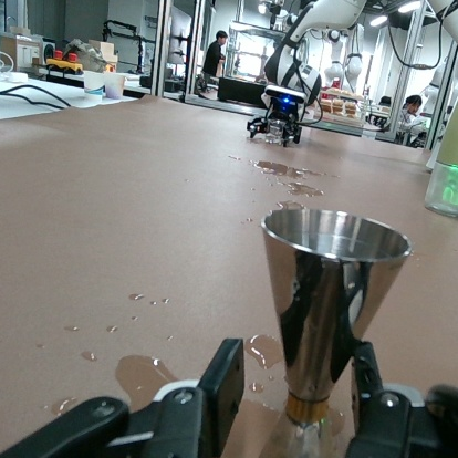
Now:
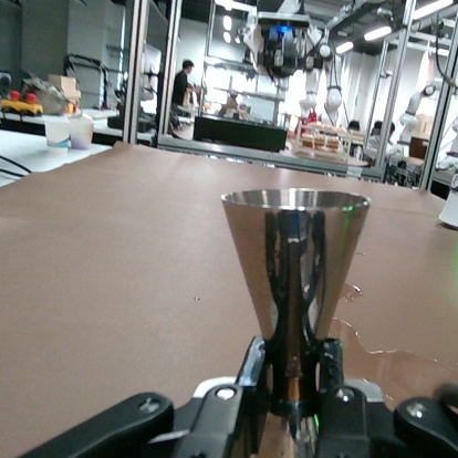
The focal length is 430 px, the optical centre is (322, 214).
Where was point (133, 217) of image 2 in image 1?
[149, 138]
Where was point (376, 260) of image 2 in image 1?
[348, 181]
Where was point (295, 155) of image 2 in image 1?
[313, 118]
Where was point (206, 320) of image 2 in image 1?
[190, 190]
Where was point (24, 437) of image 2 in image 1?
[60, 214]
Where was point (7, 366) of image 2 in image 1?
[50, 189]
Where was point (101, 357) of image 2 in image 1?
[111, 195]
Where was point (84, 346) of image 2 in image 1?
[101, 189]
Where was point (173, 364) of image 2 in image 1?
[160, 204]
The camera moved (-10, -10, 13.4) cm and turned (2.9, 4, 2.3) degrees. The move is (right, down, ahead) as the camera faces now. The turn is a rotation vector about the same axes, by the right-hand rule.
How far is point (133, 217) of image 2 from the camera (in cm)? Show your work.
Match in image 1: (149, 138)
Lens distortion: small
Without the rotation = (149, 138) rotated by (-2.9, -4, -2.3) degrees = (112, 166)
Shift in y = 166 - 217 = -51 px
Pixels from centre = 166 - 214 = -48 px
Depth = (focal length · move down - pixels from centre · move ahead) / shift = (430 · (-10) - (-48) · 13.4) / (-51) = (-4300 - (-643.2)) / (-51) = -3656.8 / (-51) = 71.7 cm
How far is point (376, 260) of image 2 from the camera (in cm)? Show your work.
Match in image 1: (348, 181)
Lens distortion: small
Without the rotation = (348, 181) rotated by (-2.9, -4, -2.3) degrees = (317, 202)
Shift in x = 317 - 376 = -59 px
Pixels from centre = 317 - 322 = -5 px
Depth = (focal length · move right - pixels from centre · move ahead) / shift = (430 · (-10) - (-5) · 13.4) / (-59) = (-4300 - (-67)) / (-59) = -4233 / (-59) = 71.7 cm
